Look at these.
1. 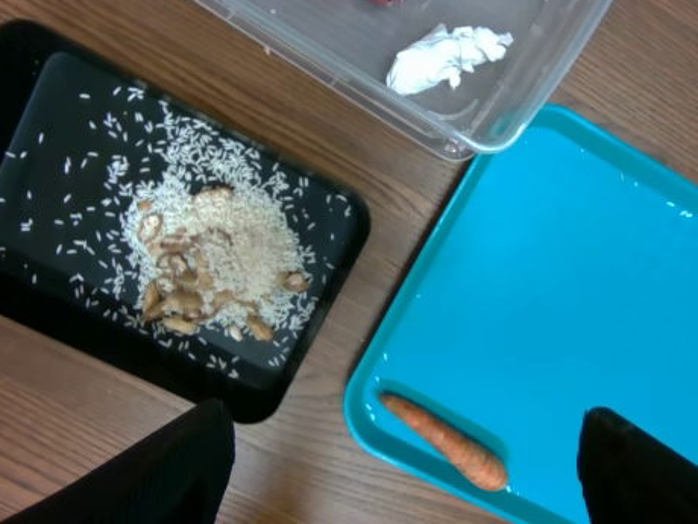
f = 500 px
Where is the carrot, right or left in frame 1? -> right
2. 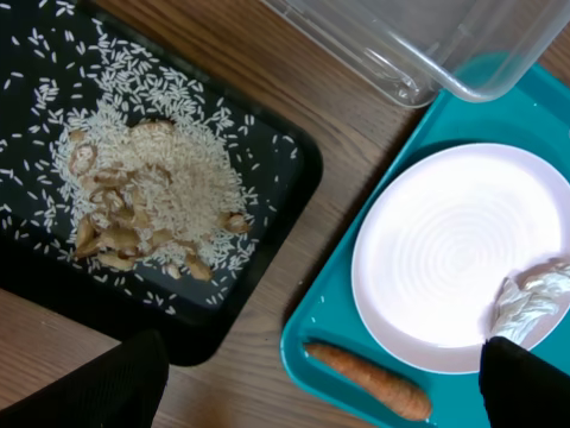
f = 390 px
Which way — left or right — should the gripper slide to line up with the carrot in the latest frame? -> right
